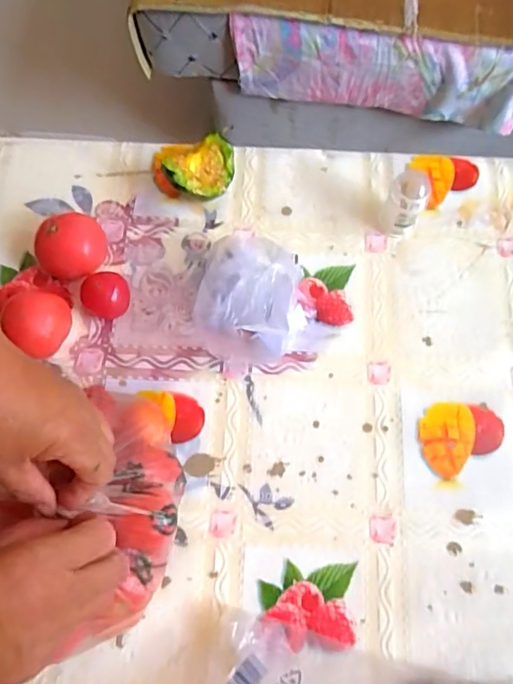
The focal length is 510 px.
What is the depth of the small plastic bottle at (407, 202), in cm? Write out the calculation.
Endpoints: (418, 170), (392, 237)
True span ≈ 7.6 cm
Apparent span = √((418 - 392)² + (237 - 170)²) = 72 px
Depth = focal length · true span / apparent span = 510 · 7.6 / 72 = 53.8 cm
